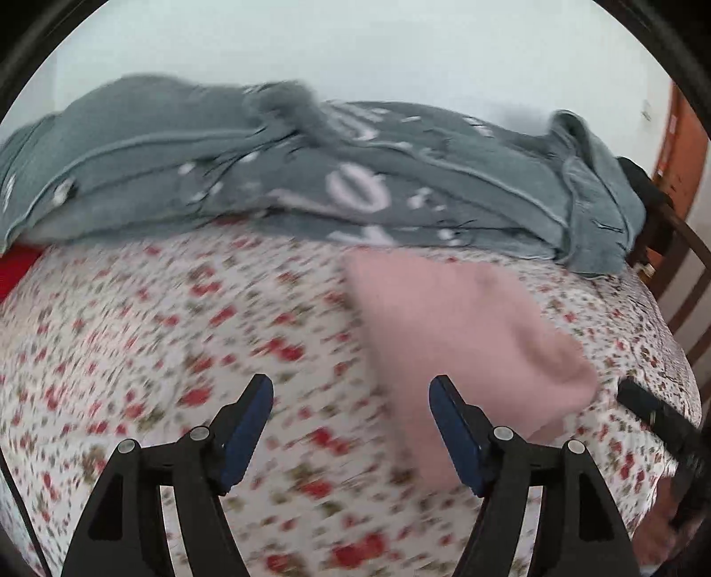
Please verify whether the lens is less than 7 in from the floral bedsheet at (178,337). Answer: No
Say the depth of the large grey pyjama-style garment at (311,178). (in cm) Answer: 34.9 cm
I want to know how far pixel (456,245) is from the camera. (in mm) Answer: 435 mm
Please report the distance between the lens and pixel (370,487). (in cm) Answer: 18.1 cm
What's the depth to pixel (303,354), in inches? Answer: 10.7 in
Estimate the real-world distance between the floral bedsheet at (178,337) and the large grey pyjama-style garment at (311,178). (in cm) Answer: 27.0 cm
